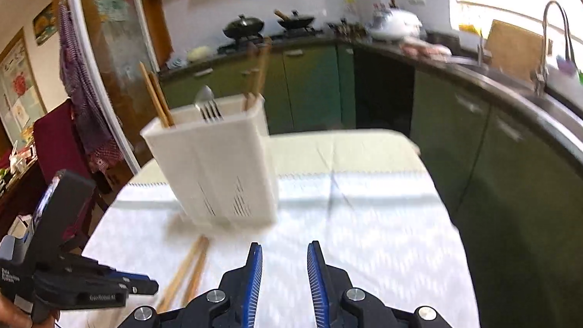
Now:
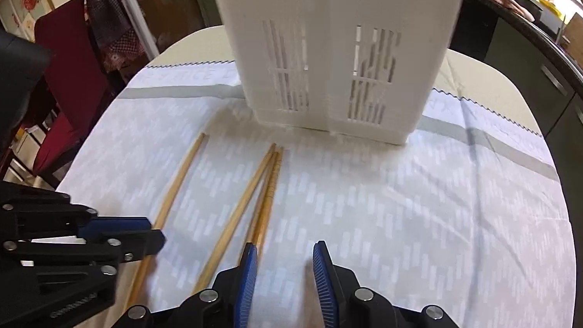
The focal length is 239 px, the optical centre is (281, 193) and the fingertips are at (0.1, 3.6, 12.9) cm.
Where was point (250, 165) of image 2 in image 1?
[188, 248]
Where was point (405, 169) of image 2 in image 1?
[272, 237]
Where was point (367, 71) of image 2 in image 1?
[240, 192]
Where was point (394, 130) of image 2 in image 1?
[264, 216]
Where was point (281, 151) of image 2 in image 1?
[205, 238]
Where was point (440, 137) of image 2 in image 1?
[302, 211]
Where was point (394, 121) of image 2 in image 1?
[261, 213]
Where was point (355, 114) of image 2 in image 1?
[239, 212]
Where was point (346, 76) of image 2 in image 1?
[229, 196]
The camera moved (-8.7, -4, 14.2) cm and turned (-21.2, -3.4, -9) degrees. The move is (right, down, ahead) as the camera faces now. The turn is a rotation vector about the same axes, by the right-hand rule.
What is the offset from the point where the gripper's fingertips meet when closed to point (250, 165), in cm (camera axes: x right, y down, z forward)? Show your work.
In image 1: (188, 248)
Lens distortion: too large to triangulate
Estimated depth ~ 18.1 cm
Right of the camera = (x - centre x) * depth / focal length = (250 - 281) * 18.1 / 239 = -2.3 cm
Down from the camera = (y - centre y) * depth / focal length = (165 - 193) * 18.1 / 239 = -2.1 cm
Offset = (right, down, depth) - fingertips = (-2.3, -2.1, 18.1) - (0.1, 3.6, 12.9) = (-2.4, -5.7, 5.2) cm
Between the fingers? no
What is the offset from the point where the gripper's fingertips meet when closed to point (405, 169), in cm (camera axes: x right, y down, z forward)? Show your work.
In image 1: (272, 237)
Lens distortion: too large to triangulate
Estimated depth ~ 16.3 cm
Right of the camera ~ 9.3 cm
Down from the camera ~ -1.8 cm
Offset = (right, down, depth) - fingertips = (9.3, -1.8, 16.3) - (0.1, 3.6, 12.9) = (9.2, -5.4, 3.4) cm
Between the fingers? no
